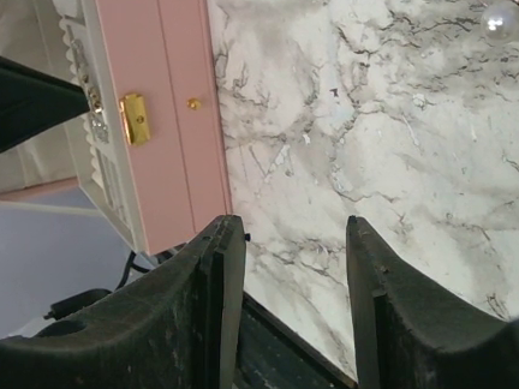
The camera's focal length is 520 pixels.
(1) To blur out the pearl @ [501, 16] for privacy, which half of the image should I blur, right or left?
a) right b) left
Solution: a)
(2) If the camera wanted to lean toward the pearl, which way would it lean, left or right?
a) left b) right
Solution: b)
